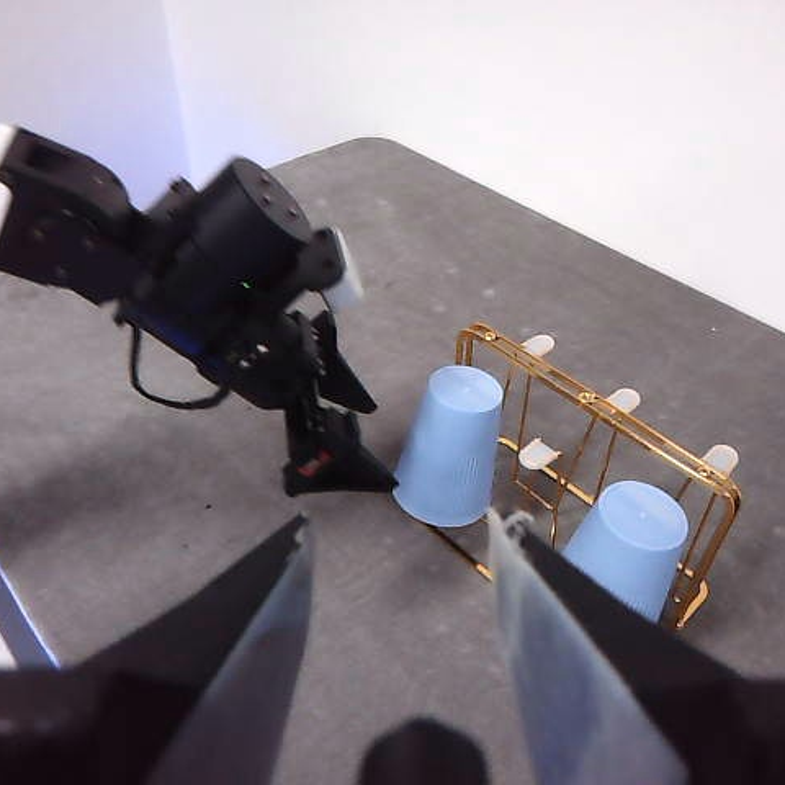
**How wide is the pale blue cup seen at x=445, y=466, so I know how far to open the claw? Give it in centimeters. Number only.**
6.7

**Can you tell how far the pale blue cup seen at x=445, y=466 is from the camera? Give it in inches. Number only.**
21.3

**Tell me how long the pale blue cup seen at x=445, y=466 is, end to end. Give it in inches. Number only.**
5.0

